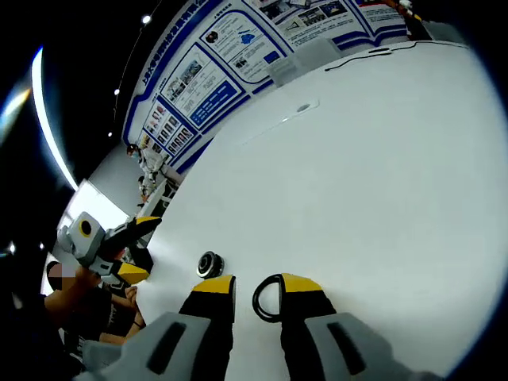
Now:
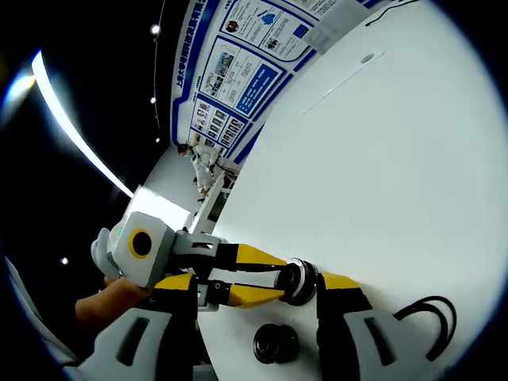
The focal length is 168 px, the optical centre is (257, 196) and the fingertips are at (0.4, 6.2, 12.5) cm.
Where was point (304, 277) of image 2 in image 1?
[214, 262]
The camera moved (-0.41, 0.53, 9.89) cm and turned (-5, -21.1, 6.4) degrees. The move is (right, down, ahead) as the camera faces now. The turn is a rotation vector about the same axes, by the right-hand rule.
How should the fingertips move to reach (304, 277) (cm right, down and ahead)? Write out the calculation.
Match in image 1: (214, 262)
Lens distortion: large, but it has little effect on this depth
Corrected for the turn = (214, 262) rotated by (5, 21.1, -6.4) degrees = (284, 245)
Disparity in y = 245 − 277 = -32 px
Pixels from centre = 245 − 196 = 49 px
Depth = (focal length × move down − pixels from centre × move ahead) ÷ disparity = (168 × 0.53 − 49 × 9.89) ÷ (-32) = (89.04 − 484.61) ÷ (-32) = -395.57 ÷ (-32) = 12.4 cm
Right of the camera ≈ 3.9 cm
Down from the camera ≈ 6.7 cm
From the fingertips = (right, down, depth) − fingertips = (3.9, 6.7, 12.4) − (0.4, 6.2, 12.5) = (3.5, 0.5, -0.1) cm
Between the fingers? maybe
